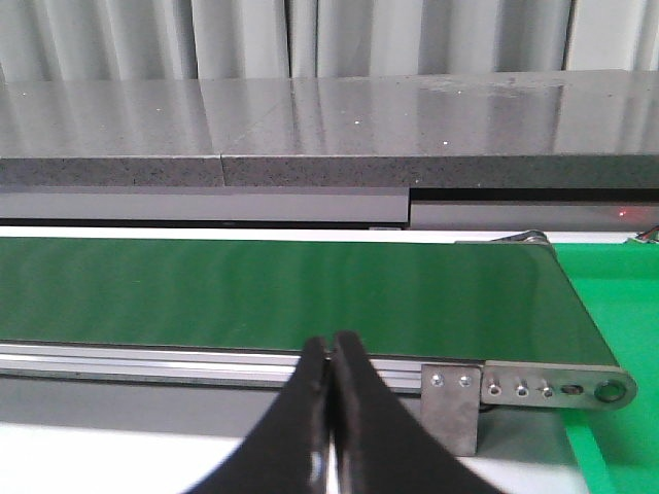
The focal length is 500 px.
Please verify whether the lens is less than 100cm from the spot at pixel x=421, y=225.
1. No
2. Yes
2.
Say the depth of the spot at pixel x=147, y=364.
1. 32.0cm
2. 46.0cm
1.
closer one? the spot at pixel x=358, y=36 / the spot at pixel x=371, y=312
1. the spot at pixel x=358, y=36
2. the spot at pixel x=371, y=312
2.
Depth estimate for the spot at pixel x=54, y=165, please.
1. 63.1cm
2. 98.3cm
1.
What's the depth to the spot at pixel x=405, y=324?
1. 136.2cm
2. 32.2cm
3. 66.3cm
2.
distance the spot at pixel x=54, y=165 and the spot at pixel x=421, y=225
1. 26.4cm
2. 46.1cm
2.
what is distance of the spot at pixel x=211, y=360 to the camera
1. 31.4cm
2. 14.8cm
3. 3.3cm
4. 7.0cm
1.
